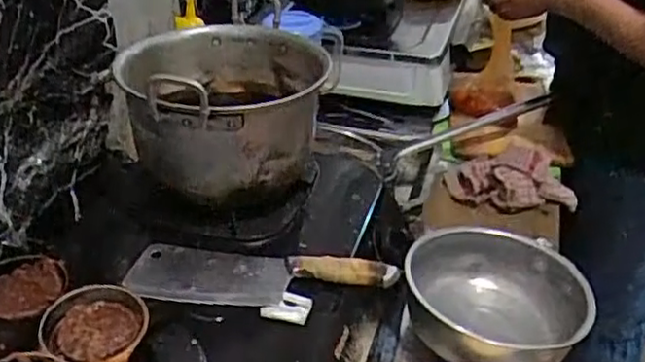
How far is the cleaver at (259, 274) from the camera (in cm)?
69.8
